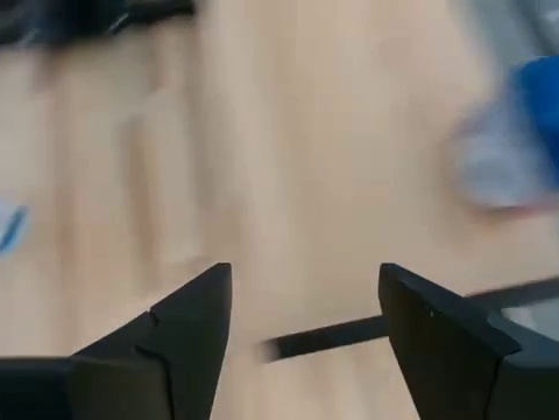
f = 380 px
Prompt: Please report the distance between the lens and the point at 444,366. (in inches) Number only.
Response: 2.9

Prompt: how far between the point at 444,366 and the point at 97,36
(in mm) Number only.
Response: 529

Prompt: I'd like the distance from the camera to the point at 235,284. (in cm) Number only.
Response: 37.9

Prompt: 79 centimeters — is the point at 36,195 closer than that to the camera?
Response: Yes.

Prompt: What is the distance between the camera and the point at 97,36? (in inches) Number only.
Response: 18.3

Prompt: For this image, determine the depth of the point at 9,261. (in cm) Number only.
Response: 38.9

